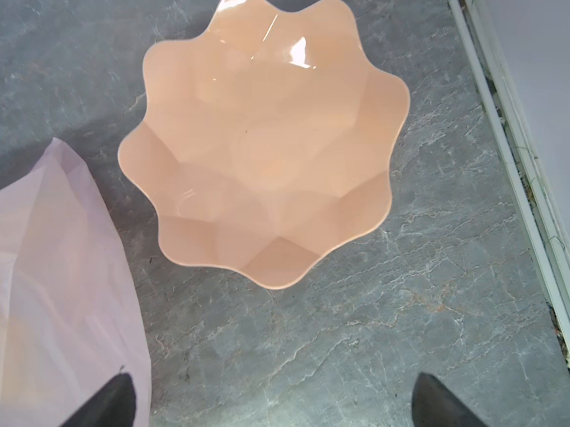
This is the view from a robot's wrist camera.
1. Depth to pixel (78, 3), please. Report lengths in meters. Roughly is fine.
around 0.36 m
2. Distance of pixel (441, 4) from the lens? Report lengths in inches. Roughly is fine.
around 14 in
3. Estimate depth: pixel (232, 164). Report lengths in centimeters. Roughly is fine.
around 33 cm
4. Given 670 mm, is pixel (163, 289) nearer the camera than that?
yes
